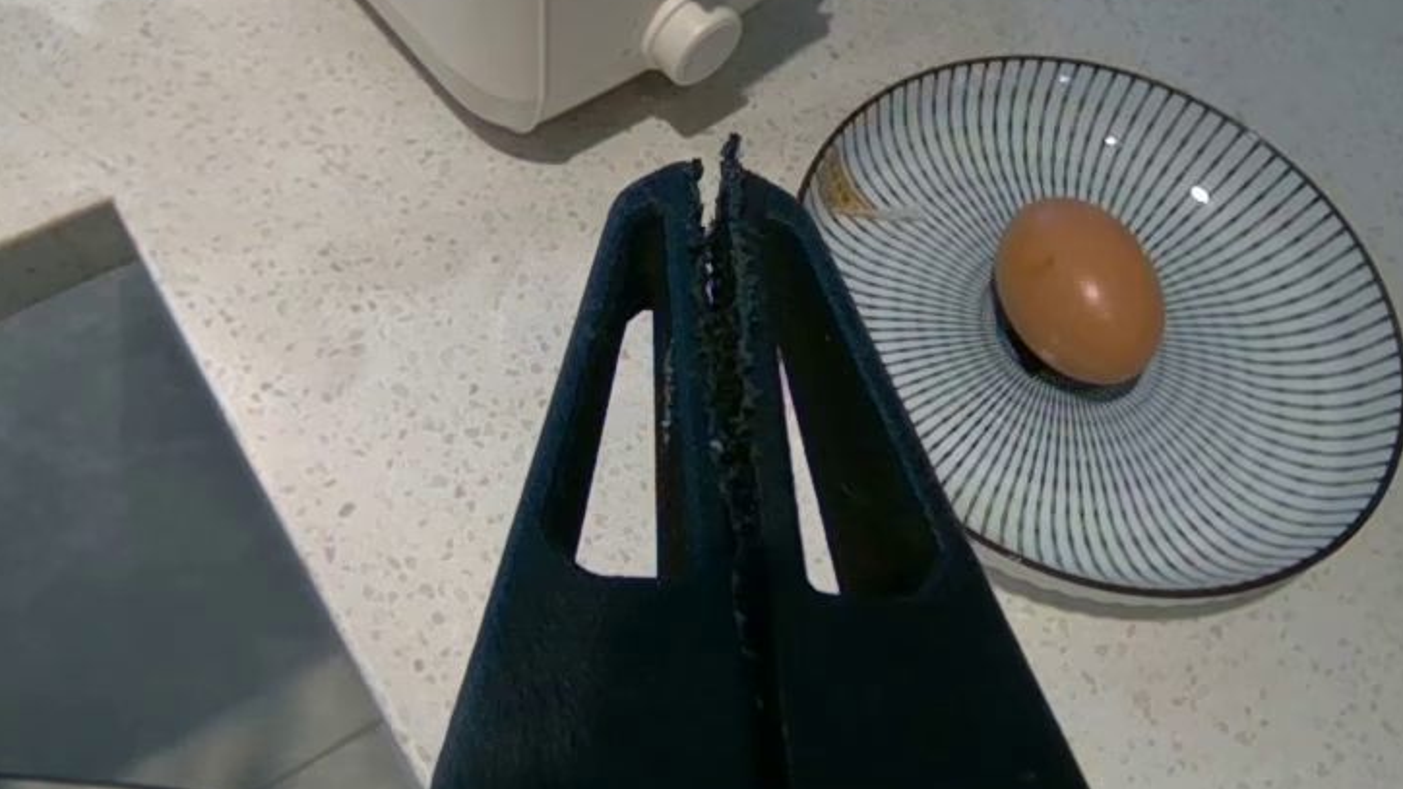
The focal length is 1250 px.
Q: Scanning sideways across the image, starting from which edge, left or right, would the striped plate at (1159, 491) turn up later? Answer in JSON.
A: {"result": "left"}
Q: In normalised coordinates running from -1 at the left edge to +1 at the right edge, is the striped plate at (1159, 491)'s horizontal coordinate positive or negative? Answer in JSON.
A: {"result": "positive"}
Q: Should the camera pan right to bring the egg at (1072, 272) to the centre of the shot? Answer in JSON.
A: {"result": "yes"}
